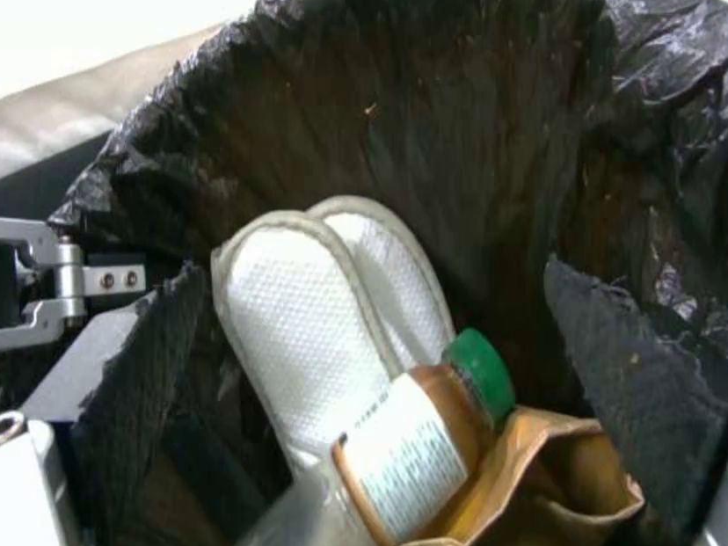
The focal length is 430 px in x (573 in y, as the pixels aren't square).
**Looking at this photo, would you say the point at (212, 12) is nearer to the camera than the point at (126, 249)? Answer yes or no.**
no

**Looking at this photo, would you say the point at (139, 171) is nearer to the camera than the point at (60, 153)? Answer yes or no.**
yes

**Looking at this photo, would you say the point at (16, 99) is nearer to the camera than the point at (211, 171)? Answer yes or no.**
no

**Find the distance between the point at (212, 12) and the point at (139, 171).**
It's about 0.294 meters.

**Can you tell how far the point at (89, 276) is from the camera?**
That's 0.188 meters.

